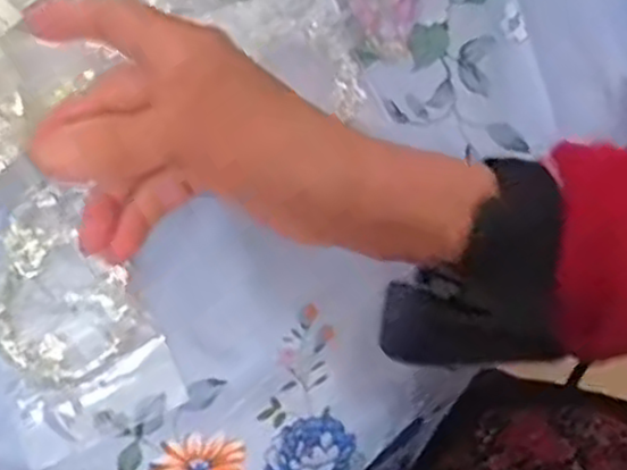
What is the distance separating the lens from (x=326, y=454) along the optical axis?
1.141 feet

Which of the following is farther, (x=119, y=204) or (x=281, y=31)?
(x=281, y=31)

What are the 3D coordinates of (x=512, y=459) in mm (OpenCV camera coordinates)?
(116, 130, 489)

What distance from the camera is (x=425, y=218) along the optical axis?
284 mm

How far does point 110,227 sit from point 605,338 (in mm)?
189

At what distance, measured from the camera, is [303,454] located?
0.344 meters

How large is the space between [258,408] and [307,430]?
2.2 centimetres

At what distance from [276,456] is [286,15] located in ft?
0.653

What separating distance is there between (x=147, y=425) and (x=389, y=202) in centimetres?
14.7

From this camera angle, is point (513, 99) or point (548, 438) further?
point (548, 438)

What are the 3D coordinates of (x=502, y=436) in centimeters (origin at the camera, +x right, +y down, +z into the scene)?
(11.3, 12.1, 50.5)

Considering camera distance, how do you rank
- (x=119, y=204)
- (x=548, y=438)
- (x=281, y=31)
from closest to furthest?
(x=119, y=204), (x=281, y=31), (x=548, y=438)

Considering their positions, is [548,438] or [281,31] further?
[548,438]

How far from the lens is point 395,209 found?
0.282m

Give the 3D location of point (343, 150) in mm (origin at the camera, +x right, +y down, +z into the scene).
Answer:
(10, -29, 278)

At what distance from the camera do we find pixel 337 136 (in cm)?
28.0

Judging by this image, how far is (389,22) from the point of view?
0.400 m

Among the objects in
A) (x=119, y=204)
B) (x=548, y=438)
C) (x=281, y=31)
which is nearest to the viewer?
(x=119, y=204)

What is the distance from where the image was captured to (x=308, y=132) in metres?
0.277

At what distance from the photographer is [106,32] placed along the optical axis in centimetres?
31.6

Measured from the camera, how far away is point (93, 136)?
0.299 meters

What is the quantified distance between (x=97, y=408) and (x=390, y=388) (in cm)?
12.7

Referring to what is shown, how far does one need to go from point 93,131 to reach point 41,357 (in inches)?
4.22
